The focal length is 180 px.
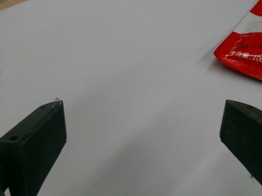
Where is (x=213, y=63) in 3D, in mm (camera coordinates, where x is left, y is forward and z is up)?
(-91, 200, 39)

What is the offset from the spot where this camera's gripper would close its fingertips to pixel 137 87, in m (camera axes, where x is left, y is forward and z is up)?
(-0.001, 0.073, 0.017)

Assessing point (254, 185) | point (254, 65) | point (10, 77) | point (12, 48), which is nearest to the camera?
point (254, 185)

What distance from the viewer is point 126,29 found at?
245mm

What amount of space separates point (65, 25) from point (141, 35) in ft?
0.389

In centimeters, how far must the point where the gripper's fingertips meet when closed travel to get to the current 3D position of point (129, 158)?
5.4

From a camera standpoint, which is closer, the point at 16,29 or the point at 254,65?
the point at 254,65

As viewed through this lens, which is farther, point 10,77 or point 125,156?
point 10,77

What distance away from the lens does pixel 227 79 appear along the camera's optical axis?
185 millimetres

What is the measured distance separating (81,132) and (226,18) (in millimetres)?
241

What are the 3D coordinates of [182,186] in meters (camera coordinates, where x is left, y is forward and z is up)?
(-0.038, 0.131, -0.065)

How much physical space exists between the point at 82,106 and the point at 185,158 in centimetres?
10.5

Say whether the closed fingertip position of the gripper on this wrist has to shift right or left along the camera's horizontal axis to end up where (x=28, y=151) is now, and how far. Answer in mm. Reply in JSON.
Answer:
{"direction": "left", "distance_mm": 42}

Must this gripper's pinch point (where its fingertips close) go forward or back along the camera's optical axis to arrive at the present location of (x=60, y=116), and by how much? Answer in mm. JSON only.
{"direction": "back", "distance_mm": 26}

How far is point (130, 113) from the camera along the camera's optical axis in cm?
16.9

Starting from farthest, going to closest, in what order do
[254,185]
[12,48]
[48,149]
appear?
[12,48] → [254,185] → [48,149]

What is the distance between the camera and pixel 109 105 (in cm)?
17.5

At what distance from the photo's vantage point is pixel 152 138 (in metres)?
0.154

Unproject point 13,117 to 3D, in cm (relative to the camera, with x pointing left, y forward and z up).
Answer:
(11.9, 17.4, -2.0)

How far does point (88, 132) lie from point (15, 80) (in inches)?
4.68

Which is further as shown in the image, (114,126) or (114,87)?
(114,87)

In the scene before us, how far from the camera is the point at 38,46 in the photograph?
0.778 feet

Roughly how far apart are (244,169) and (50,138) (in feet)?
0.454

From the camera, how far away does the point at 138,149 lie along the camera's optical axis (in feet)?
0.488

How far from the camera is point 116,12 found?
10.74 inches

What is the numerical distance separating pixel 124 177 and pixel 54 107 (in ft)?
0.275

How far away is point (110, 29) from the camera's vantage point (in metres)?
0.250
